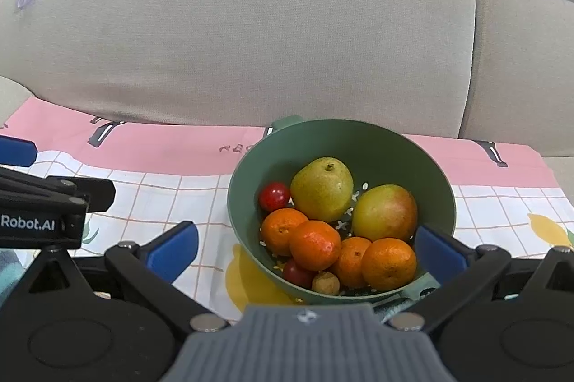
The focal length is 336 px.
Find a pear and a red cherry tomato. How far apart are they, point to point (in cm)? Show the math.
Pear: pixel (322, 188), depth ≈ 29.7 cm
Red cherry tomato: pixel (274, 196), depth ≈ 31.2 cm
Difference across the image ≈ 4.5 cm
Depth difference = 31.2 − 29.7 = 1.5 cm
Distance = √(difference across the image² + depth difference²) = √(4.5² + 1.5²) = 4.7 cm
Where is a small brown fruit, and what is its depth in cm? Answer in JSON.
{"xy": [325, 284], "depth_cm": 25.9}
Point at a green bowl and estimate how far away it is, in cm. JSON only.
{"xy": [404, 152], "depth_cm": 31.9}
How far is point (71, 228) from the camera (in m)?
0.085
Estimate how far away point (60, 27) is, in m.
0.409
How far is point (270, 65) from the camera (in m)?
0.437
